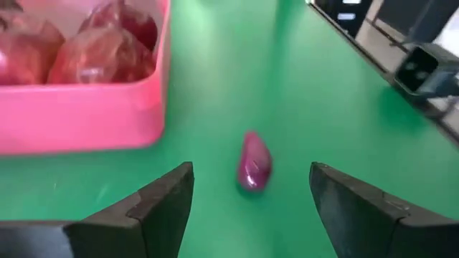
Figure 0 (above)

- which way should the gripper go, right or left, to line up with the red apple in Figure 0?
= left
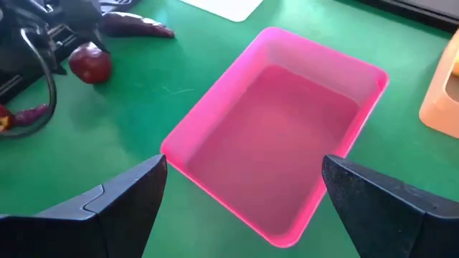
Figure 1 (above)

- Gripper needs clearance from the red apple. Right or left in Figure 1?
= right
